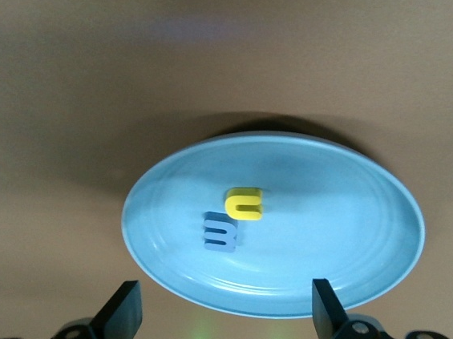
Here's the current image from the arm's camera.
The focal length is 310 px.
measured fingertip distance to the blue letter near 222,232: 2.5 inches
fingertip offset to the yellow letter near 244,202: right by 0.3 inches, up by 1.4 inches and forward by 1.6 inches
